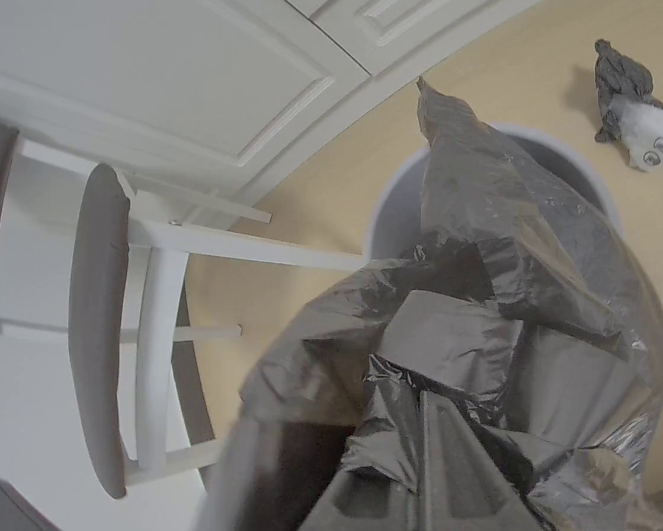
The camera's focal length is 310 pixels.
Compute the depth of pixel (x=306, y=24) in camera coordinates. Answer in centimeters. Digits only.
40.4
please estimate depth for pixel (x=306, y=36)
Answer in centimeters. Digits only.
42.5
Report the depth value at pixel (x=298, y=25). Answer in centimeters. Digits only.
40.3
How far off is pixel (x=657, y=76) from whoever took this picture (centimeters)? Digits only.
24.2
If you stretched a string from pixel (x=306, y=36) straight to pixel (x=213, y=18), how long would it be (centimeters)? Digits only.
14.6
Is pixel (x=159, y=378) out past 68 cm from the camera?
No.
